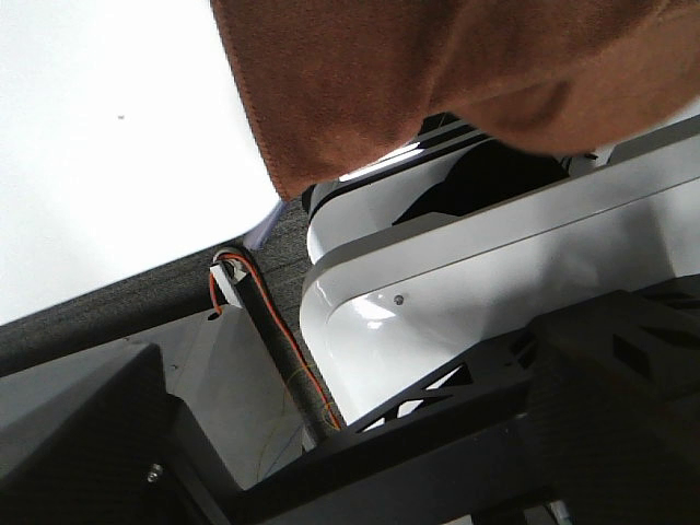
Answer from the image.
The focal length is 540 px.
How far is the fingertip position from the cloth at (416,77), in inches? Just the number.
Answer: 6.1
